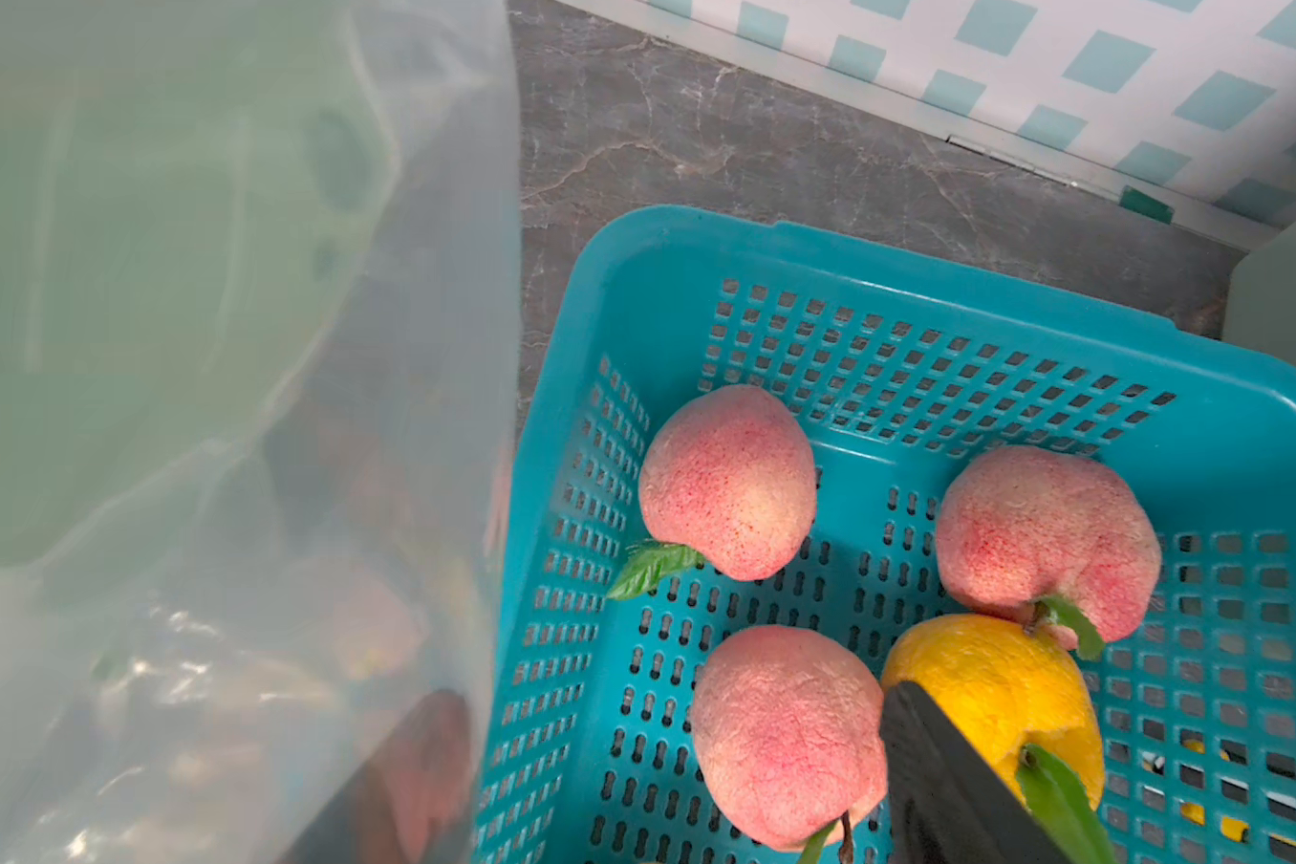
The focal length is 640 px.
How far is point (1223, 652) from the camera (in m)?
0.226
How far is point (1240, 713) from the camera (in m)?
0.218
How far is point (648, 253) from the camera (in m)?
0.224
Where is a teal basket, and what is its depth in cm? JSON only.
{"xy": [924, 362], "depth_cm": 24.7}
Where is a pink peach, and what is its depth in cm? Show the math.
Location: (726, 474)
Endpoints: (655, 437), (813, 517)
Apparent size = sqrt((813 - 655)^2 + (517 - 437)^2) = 177 px
Real size: about 6.8 cm
Depth = focal length * real size / apparent size = 640 * 6.8 / 177 = 24.6 cm
